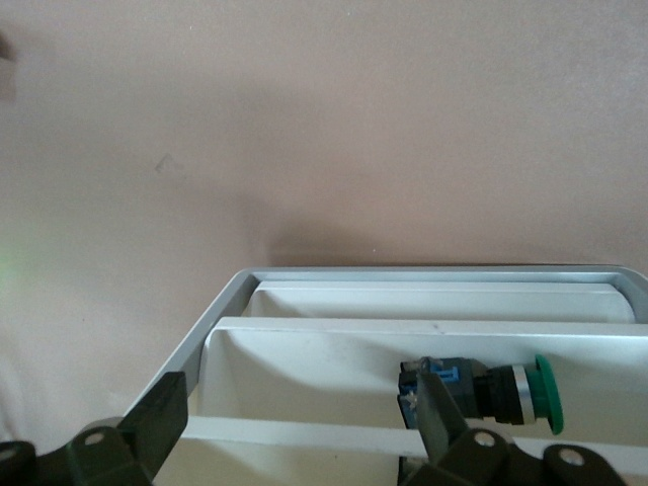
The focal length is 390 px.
Depth-wise, which is further back, point <504, 285> or point <122, 413>?

Point <122, 413> lies farther out.

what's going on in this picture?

a gripper with black fingers is over a pale divided bin that holds a dark cylindrical part with a round green cap, next to a plain beige-pink surface.

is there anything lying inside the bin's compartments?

yes, there is

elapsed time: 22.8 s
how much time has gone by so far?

22.8 seconds have gone by.

Depth reading at point <35, 462>?

Around 100 mm.

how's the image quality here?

a bit soft and grainy, with dim lighting

I'd like the distance from the camera to the green-capped button at <506, 394>.

I'd estimate 193 mm.

Which is nearer to us in this shot, point <65, 35> or point <603, 72>?

Point <603, 72> is closer to the camera.

